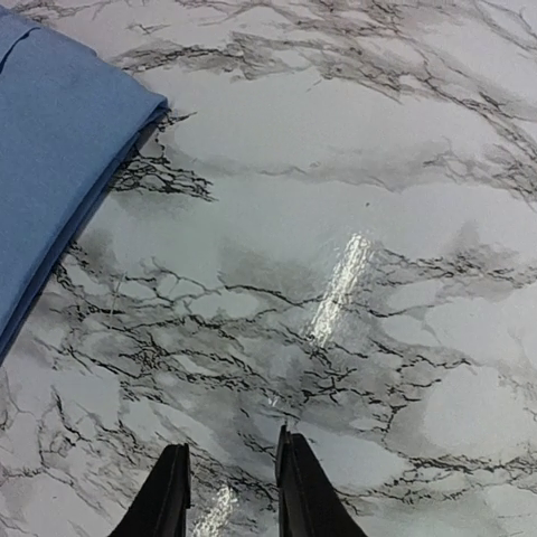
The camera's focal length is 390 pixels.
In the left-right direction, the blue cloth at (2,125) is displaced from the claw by 0.133 m to the left.
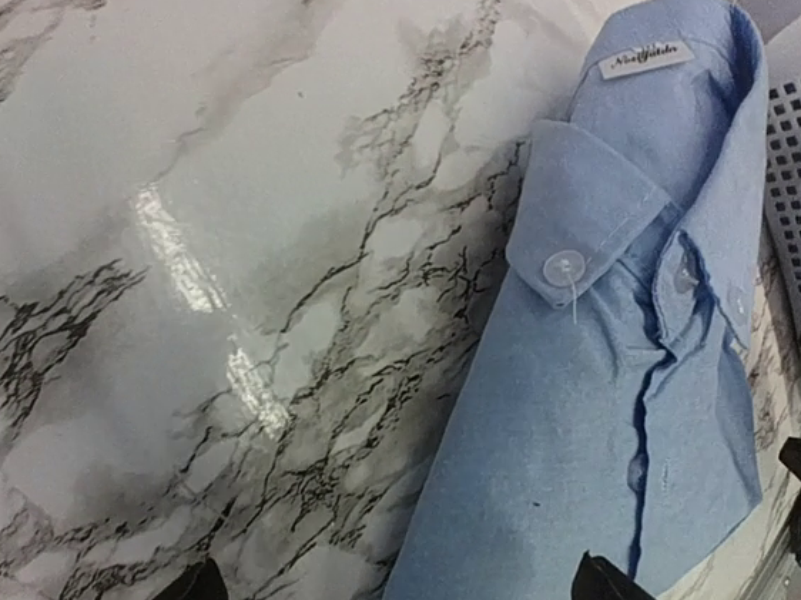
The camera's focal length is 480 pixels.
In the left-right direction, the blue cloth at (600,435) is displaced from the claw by 0.055 m to the right.
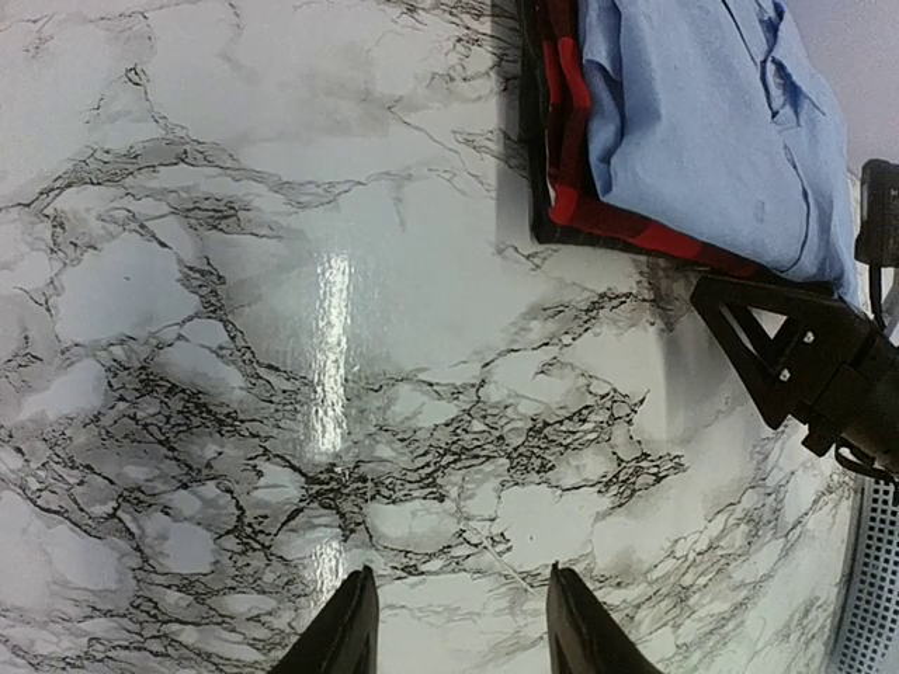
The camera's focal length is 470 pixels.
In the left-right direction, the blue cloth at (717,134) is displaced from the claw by 0.107 m to the right.
